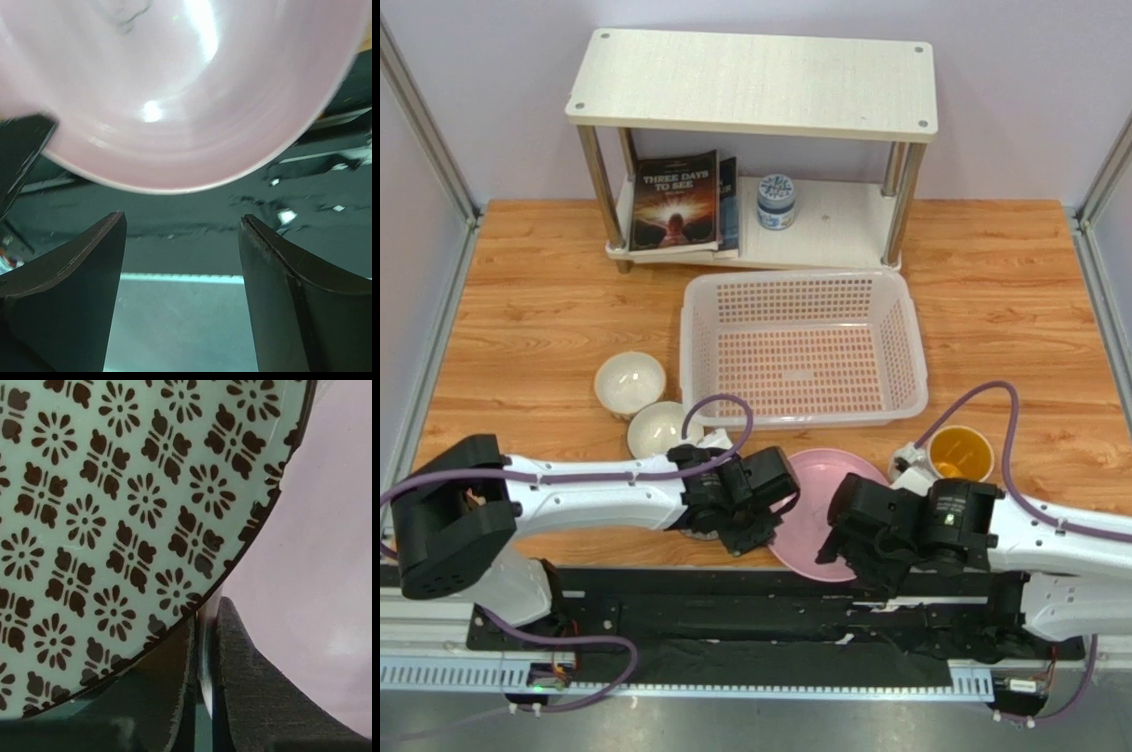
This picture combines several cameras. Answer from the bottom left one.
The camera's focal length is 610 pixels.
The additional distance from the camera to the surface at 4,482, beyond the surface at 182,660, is 0.021 m.
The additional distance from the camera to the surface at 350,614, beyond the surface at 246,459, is 0.082 m.
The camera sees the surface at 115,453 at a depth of 0.120 m.
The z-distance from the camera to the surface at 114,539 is 0.124 m.
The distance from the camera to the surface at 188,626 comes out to 0.119 m.
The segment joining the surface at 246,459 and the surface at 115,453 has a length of 0.026 m.
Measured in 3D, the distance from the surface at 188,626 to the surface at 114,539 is 0.023 m.
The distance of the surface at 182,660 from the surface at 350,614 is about 0.107 m.
